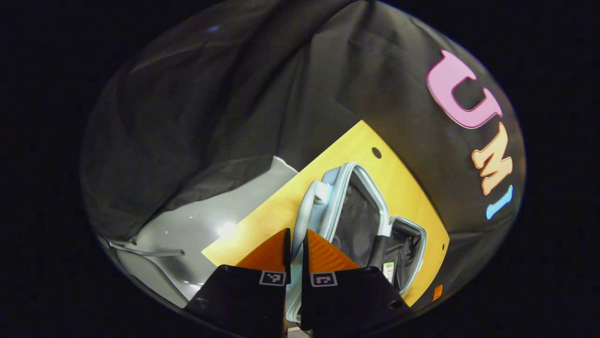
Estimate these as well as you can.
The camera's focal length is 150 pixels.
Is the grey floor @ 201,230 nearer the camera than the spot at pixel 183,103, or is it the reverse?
the spot at pixel 183,103
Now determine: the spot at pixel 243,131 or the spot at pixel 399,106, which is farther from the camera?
the spot at pixel 243,131
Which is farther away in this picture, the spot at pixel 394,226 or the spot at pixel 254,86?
the spot at pixel 254,86
